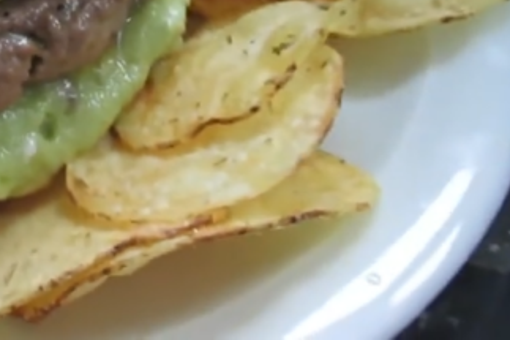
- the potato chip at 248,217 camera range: 39 cm
